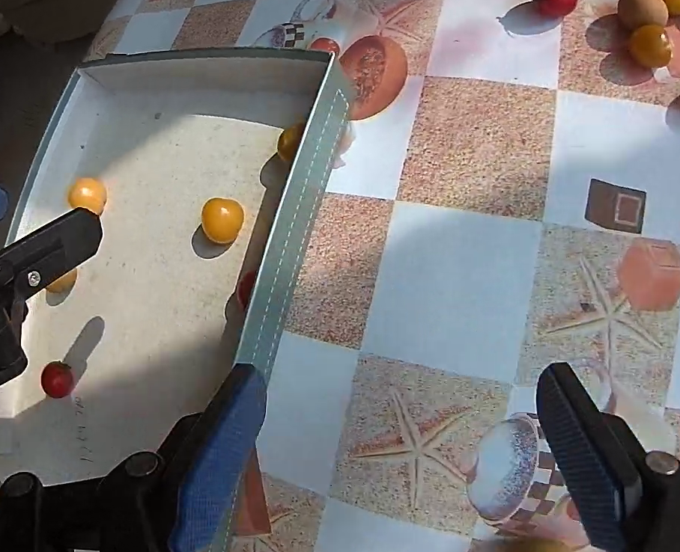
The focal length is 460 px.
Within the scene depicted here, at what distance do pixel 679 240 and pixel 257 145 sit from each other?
203 millimetres

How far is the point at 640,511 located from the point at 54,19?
1.62 metres

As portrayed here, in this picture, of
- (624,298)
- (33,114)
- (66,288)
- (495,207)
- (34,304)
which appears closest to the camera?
(624,298)

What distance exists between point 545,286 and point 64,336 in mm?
273

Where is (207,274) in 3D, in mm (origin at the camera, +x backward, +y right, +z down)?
(-221, -66, 0)

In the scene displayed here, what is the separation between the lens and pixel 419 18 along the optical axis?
213 millimetres

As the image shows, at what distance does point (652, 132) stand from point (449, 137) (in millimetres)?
93

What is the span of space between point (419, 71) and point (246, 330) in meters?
0.14

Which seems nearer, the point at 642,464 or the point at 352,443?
the point at 642,464

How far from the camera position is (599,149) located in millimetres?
168

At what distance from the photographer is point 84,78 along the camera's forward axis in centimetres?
26.8

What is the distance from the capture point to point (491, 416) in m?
0.17

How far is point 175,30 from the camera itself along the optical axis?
0.28 metres

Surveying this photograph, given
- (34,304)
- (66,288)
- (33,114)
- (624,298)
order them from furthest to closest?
1. (33,114)
2. (34,304)
3. (66,288)
4. (624,298)

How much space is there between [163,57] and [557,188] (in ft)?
0.72

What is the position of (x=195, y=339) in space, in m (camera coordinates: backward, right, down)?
(-0.217, -0.071, 0.031)

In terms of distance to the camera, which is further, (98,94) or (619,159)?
(98,94)

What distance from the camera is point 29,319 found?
0.900 ft

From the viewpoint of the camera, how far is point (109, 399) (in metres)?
0.23

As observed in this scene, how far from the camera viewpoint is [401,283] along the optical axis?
0.19 m

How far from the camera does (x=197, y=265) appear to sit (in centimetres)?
22.5

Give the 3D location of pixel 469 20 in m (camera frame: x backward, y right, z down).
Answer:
(-0.202, 0.063, -0.131)

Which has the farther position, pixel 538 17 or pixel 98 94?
pixel 98 94
